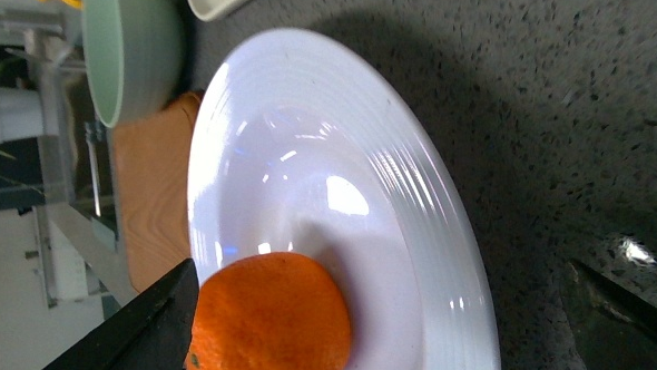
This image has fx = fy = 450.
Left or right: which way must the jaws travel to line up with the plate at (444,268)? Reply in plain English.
Right, no doubt.
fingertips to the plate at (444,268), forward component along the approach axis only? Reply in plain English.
The plate at (444,268): 1.6 centimetres.
